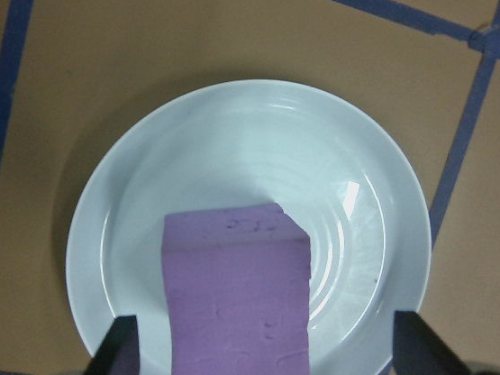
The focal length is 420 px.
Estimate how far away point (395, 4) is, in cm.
22.2
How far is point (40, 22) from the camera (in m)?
0.199
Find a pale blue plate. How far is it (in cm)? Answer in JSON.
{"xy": [239, 136], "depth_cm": 21.7}
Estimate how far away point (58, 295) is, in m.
0.220
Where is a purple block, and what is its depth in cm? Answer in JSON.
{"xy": [239, 308], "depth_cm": 16.7}
